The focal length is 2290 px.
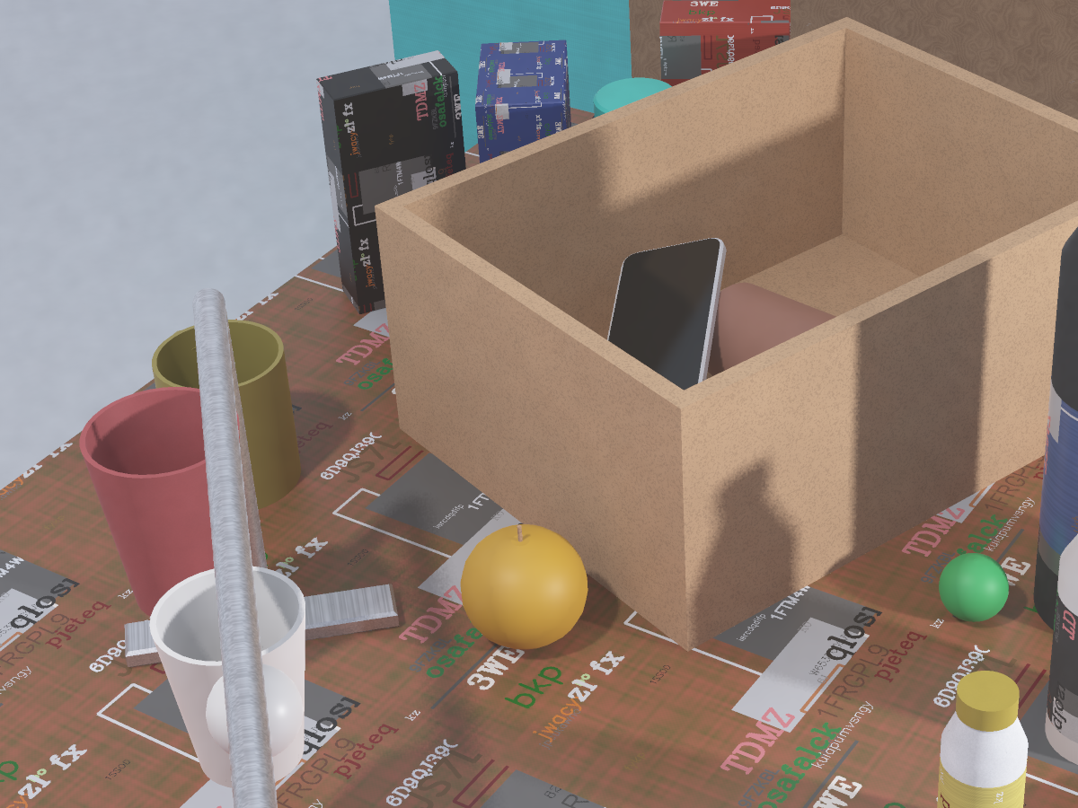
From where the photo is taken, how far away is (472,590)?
1.303 m

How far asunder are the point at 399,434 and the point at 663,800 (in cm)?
38.9

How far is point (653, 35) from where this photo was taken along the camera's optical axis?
2024 mm

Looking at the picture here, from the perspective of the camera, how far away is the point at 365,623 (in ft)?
4.420

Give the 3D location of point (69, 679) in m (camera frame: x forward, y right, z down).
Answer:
(1.333, -0.273, 0.160)

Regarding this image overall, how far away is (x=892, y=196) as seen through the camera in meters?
1.632

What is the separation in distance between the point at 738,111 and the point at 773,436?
364 mm

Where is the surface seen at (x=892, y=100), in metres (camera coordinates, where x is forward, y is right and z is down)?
(1.592, 0.246, -0.212)

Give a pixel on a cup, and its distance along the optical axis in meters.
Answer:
(154, 505), 1.191 meters

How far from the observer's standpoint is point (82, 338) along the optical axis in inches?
109.81

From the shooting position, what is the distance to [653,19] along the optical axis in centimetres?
201.4

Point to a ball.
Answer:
[974,587]

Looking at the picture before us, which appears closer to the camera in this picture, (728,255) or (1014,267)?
(1014,267)

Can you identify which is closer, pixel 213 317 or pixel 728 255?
pixel 213 317

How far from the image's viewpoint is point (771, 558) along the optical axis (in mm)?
1331

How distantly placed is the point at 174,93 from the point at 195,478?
223.1 centimetres

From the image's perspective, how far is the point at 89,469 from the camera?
1201 millimetres

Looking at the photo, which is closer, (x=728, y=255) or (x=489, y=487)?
(x=489, y=487)

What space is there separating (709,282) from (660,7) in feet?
1.896
